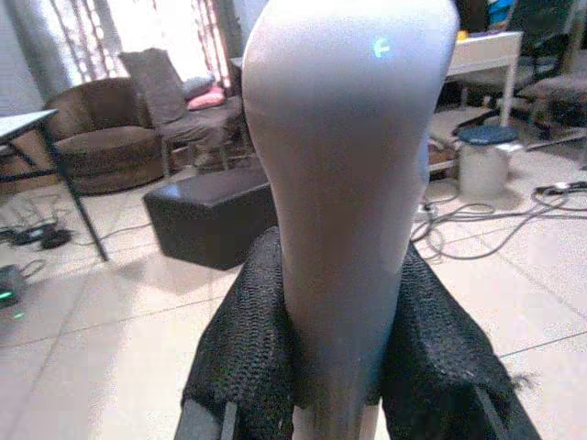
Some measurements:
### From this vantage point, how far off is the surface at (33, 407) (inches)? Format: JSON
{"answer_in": 38.2}

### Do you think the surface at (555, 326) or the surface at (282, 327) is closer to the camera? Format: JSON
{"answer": "surface at (282, 327)"}

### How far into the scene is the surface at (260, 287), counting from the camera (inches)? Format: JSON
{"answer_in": 2.6}

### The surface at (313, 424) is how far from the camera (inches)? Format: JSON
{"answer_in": 3.0}

